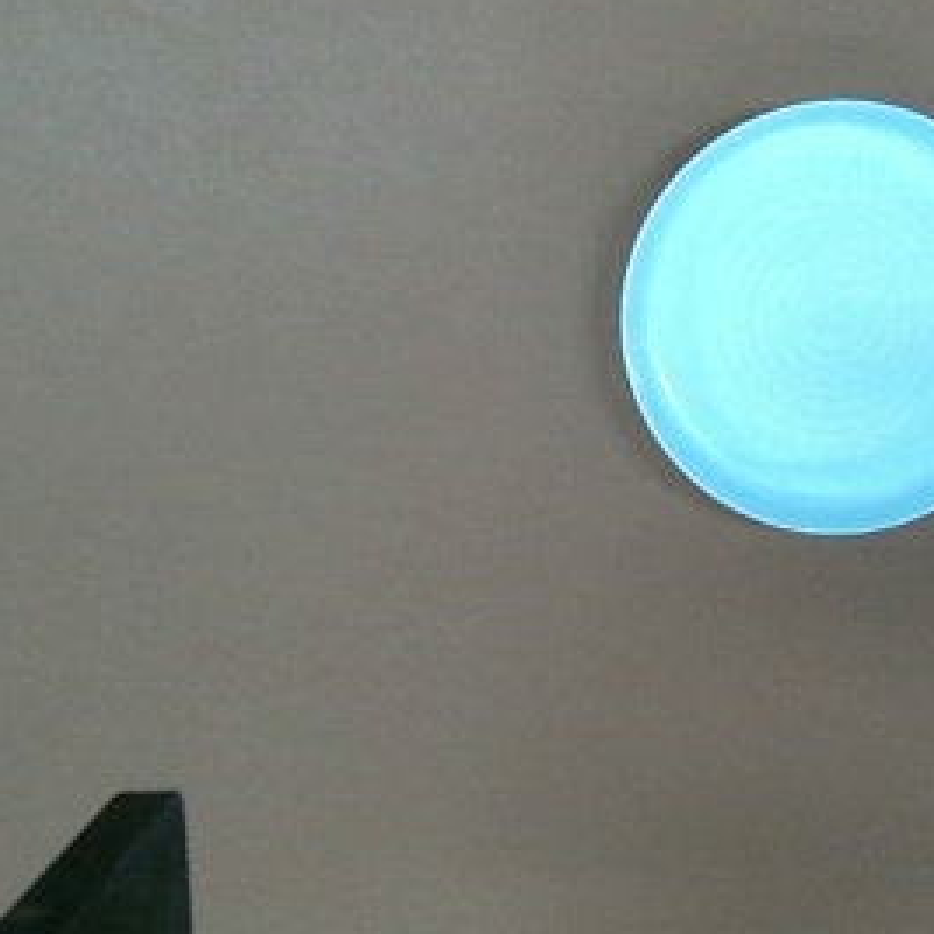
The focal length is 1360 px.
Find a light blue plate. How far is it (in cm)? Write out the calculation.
Location: (844, 285)
Opposite edges: (839, 103), (839, 533)
Size in pixels = 533 - 103 = 430 px
Real size ≈ 18.5 cm
Depth = focal length * real size / size in pixels = 1360 * 18.5 / 430 = 58.5 cm
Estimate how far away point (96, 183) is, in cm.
58.2
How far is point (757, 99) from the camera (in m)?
0.587
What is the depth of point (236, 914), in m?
0.620
